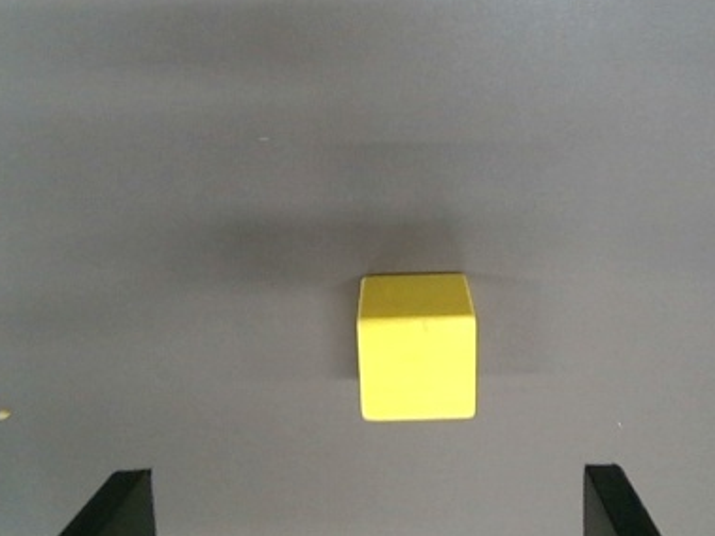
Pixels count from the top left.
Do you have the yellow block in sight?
yes
